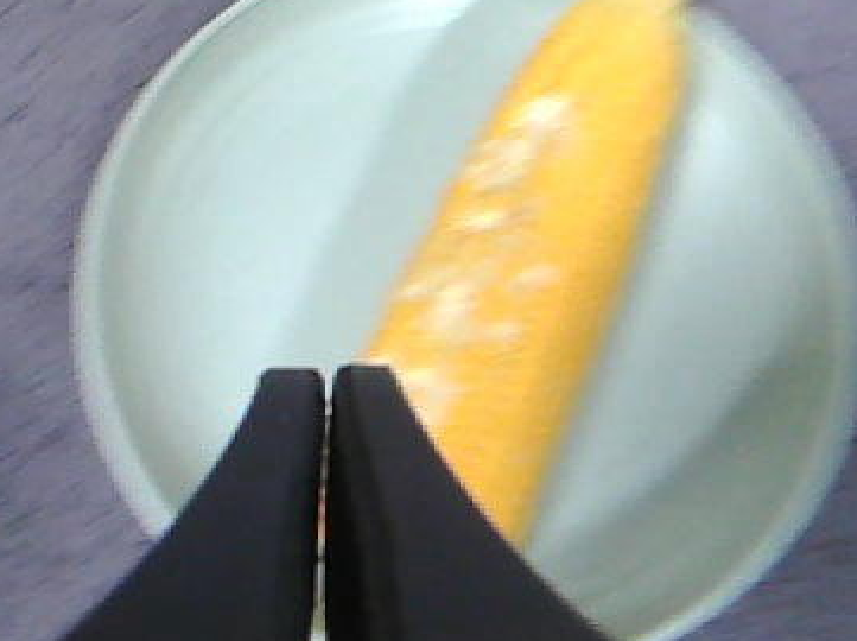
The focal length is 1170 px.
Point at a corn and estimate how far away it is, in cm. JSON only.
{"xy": [499, 314], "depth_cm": 26.0}
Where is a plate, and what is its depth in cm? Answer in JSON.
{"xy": [276, 167], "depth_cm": 32.7}
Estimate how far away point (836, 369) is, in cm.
28.7
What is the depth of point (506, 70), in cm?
34.2
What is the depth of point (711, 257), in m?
0.317
